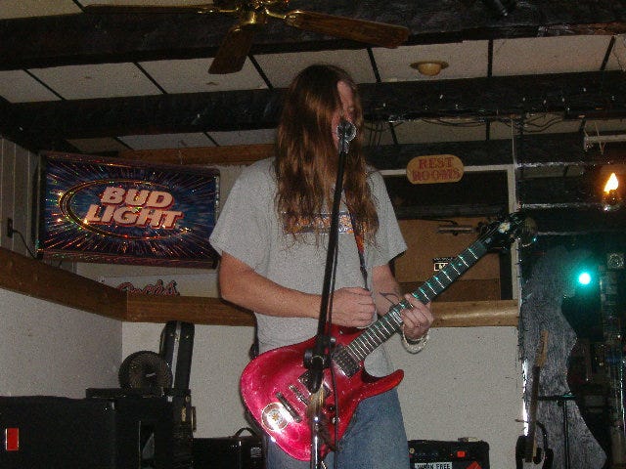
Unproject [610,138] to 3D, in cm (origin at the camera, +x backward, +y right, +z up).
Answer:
(-784, 278, 90)

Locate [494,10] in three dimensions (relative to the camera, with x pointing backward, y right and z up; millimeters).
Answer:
(-4961, 1073, 1327)

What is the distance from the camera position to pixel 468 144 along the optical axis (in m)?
8.51

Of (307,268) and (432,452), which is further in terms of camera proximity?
(432,452)

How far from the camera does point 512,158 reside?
8.37 m

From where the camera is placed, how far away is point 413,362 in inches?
229

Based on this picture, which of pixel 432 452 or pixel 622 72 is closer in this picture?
pixel 432 452

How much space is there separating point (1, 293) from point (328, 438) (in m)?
2.12

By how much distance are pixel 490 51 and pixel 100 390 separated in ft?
13.1

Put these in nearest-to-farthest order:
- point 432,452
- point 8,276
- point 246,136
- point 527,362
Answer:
1. point 8,276
2. point 432,452
3. point 527,362
4. point 246,136

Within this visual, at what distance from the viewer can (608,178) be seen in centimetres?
812

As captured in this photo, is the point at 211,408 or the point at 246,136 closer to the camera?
the point at 211,408

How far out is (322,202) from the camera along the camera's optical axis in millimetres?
2363

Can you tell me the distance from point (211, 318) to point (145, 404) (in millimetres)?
2511

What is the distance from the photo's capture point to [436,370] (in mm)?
5793

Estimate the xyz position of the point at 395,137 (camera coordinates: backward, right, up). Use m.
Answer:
(-8.33, 0.82, 0.97)

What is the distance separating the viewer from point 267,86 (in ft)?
23.5

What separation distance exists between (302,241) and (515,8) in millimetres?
3344

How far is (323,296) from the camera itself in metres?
1.92

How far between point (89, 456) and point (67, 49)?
11.7 ft

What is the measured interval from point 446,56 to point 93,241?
133 inches

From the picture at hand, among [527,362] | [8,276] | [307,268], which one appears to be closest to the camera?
[307,268]

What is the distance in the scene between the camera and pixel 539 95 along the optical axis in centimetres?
684
